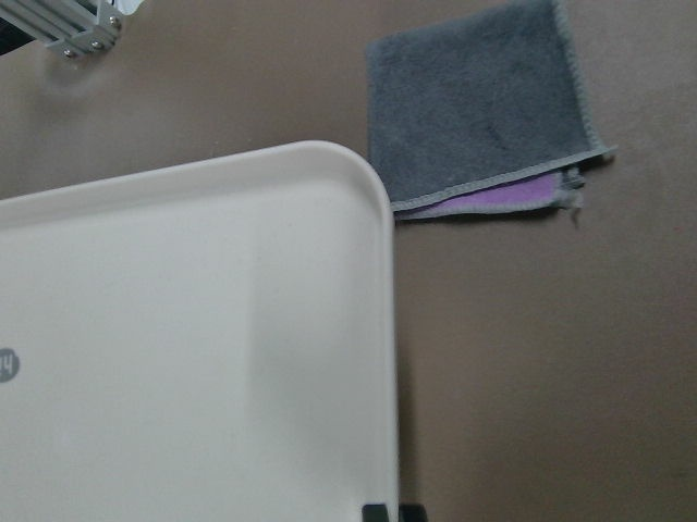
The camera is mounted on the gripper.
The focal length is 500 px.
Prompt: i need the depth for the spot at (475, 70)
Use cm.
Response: 30.0

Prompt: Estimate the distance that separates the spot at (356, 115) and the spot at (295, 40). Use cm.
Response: 8.6

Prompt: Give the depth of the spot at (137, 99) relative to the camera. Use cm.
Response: 42.9

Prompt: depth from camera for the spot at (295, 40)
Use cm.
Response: 37.4

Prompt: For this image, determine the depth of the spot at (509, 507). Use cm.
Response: 26.1

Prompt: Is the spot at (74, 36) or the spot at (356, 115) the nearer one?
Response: spot at (356, 115)

